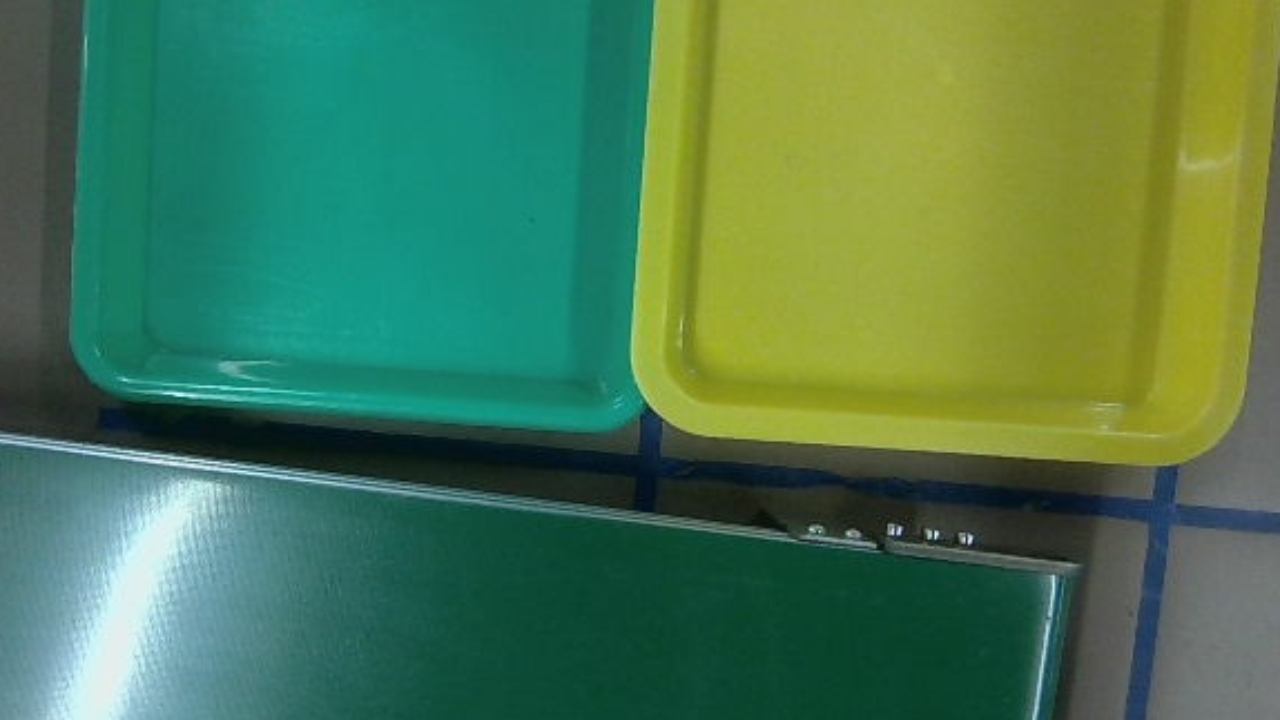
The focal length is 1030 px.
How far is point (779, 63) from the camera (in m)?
0.461
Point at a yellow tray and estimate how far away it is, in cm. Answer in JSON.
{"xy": [960, 132], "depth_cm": 46.4}
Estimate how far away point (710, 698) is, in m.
0.407
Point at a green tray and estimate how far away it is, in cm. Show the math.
Location: (364, 105)
Opposite edges: (82, 129), (641, 151)
Size in pixels = sqrt((641 - 82)**2 + (151 - 129)**2) = 559 px
Real size ~ 23.8 cm
Distance = focal length * real size / size in pixels = 1030 * 23.8 / 559 = 43.9 cm
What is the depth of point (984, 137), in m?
0.464
